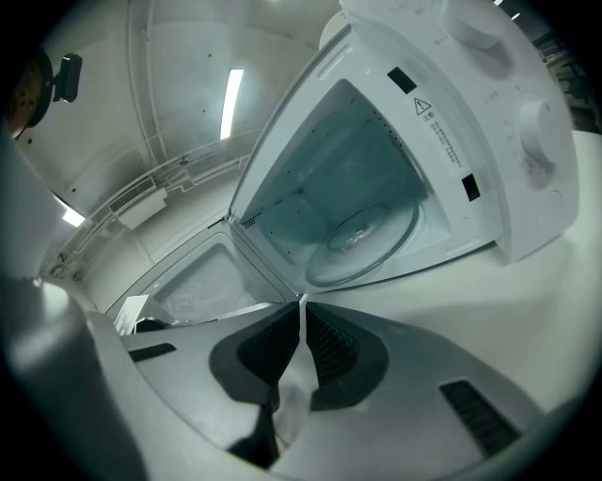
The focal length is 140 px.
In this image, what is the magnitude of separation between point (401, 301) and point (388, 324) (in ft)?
0.38

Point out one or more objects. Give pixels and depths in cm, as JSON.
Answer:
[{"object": "plate", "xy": [362, 237], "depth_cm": 26.5}]

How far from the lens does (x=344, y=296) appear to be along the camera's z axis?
0.23 meters

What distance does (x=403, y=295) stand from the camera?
0.15 meters

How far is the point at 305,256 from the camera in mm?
364

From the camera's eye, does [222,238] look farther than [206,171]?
No

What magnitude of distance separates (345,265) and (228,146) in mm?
3521

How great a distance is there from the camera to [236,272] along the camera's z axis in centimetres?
25.7

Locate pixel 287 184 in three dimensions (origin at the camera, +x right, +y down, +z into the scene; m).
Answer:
(-0.038, -0.132, 0.344)

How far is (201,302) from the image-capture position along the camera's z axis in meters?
0.20

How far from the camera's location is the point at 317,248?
390mm

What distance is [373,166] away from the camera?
1.023ft

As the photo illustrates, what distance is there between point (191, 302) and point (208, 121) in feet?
10.83

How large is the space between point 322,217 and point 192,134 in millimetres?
3135

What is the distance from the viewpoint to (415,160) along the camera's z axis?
0.10m

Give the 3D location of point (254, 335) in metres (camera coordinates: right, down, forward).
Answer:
(-0.025, 0.051, 0.062)

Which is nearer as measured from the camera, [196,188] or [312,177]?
[312,177]

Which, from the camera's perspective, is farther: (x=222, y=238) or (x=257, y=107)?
(x=257, y=107)
